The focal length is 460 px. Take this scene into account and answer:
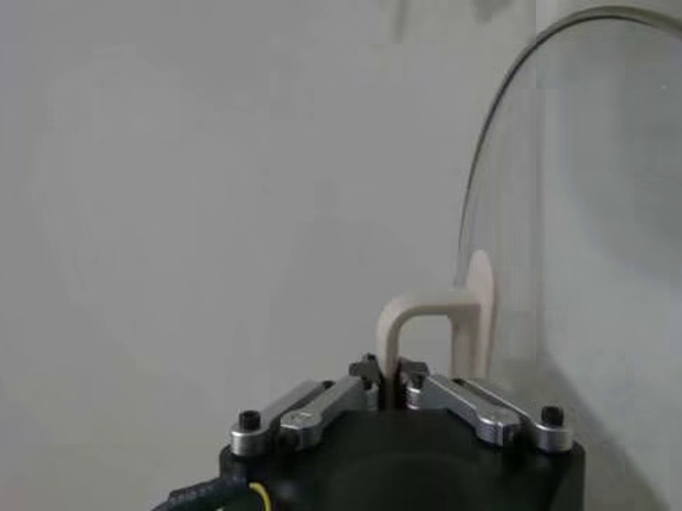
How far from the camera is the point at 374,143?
0.58 metres

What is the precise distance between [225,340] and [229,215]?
0.17 meters

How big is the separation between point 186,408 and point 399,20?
578mm

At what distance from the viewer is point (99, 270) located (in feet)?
2.02

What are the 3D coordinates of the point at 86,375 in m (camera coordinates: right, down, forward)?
(-0.348, 0.165, 0.636)

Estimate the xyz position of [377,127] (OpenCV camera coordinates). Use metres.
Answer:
(0.046, -0.161, 0.578)

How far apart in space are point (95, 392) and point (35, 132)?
1.153 feet

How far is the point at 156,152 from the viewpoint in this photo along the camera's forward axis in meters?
0.60

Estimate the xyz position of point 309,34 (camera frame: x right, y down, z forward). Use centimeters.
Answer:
(-3.8, -26.7, 55.8)

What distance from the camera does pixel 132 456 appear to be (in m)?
0.65

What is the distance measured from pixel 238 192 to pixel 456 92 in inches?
11.94

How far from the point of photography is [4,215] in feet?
2.00

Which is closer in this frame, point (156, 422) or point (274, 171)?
point (274, 171)

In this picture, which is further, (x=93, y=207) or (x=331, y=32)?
(x=93, y=207)

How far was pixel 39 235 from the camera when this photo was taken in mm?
612

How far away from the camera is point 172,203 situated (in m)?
0.61

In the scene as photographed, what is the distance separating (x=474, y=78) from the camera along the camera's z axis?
0.56 meters

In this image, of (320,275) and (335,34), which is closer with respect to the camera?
(335,34)

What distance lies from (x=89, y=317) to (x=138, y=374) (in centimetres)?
10.0

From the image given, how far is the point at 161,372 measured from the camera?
634 mm

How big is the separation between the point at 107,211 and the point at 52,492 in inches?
16.36
